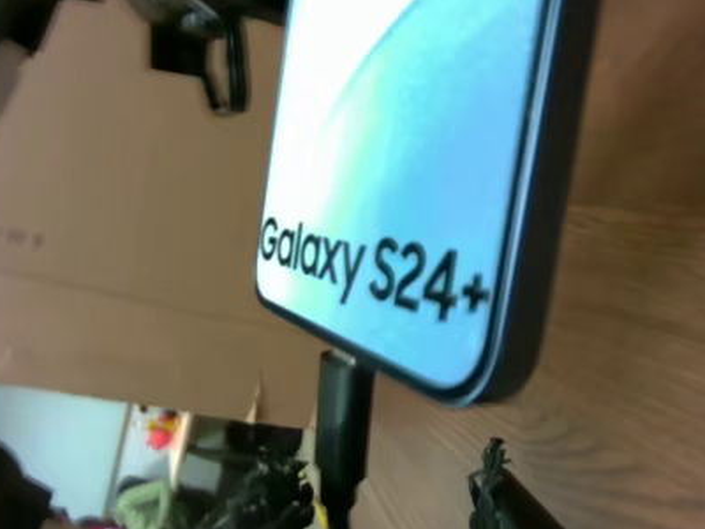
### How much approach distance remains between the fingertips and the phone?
About 0.7 cm.

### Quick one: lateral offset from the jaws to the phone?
Right: 0.6 cm.

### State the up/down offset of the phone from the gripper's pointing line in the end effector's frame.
Up: 6.7 cm.

